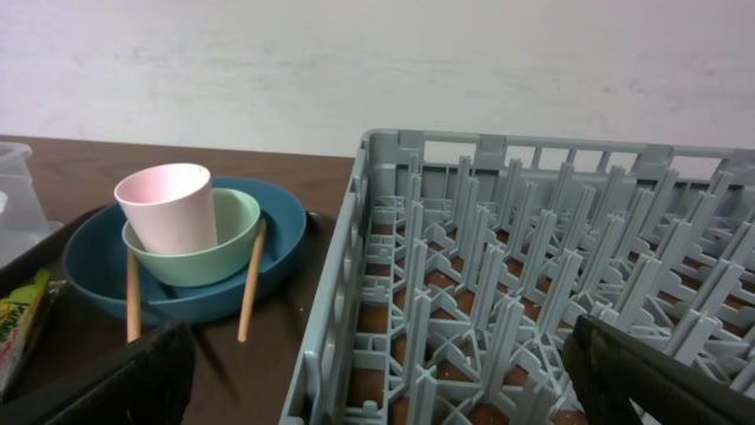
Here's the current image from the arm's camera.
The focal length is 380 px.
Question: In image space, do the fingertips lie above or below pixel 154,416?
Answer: In the image, the fingertips are above pixel 154,416.

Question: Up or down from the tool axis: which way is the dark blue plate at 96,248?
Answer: It's down.

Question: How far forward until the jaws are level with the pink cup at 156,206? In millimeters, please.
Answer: It's 198 mm.

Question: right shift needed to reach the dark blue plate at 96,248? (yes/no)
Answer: No

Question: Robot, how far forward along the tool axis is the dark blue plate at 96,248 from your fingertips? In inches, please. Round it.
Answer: 9 in in the pointing direction.

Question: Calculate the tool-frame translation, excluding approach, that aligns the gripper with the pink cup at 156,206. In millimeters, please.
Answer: The gripper should go 171 mm left and 48 mm down.

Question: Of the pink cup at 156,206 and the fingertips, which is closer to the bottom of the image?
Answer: The fingertips are nearer the bottom of the image than the pink cup at 156,206.

